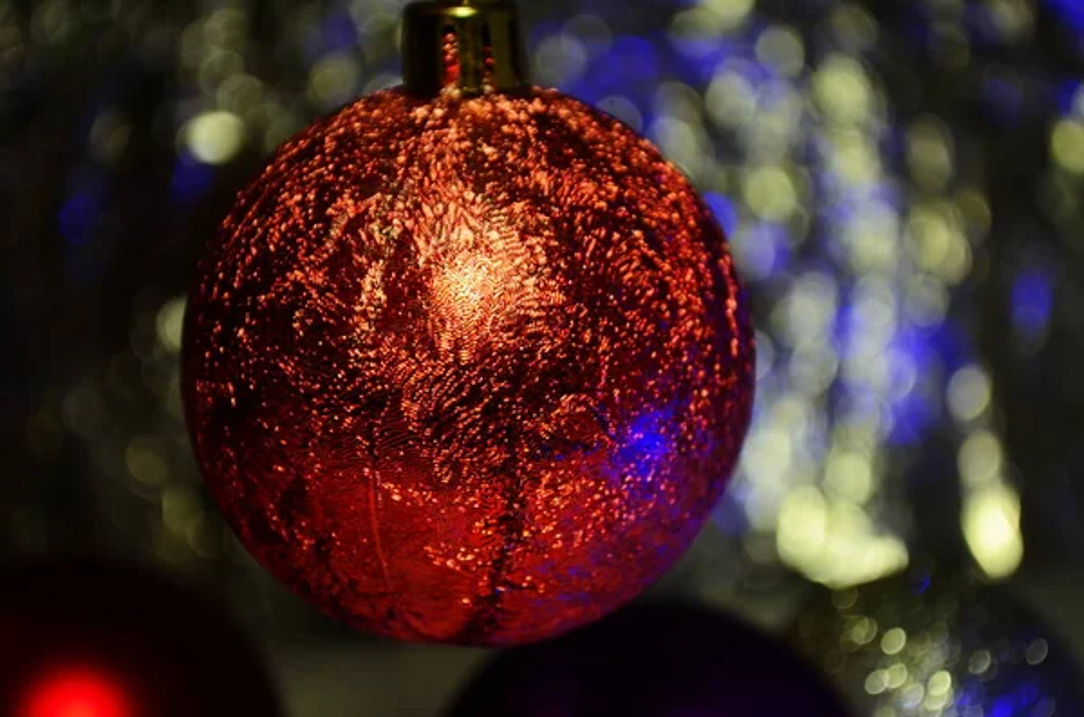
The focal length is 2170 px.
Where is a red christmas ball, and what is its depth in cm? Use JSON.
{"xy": [467, 365], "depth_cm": 22.5}
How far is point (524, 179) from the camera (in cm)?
22.9
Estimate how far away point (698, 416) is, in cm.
23.5
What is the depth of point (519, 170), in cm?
23.0
